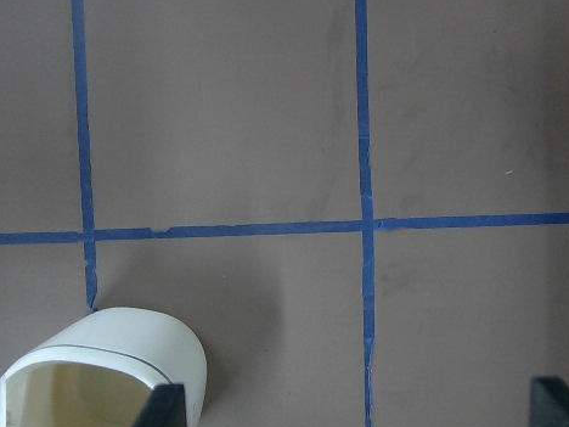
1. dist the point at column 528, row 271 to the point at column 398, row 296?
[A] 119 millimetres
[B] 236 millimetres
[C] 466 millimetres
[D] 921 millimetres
A
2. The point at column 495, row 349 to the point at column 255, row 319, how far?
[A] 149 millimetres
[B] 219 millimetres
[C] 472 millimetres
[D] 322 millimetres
B
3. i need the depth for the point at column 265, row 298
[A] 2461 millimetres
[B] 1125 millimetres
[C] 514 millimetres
C
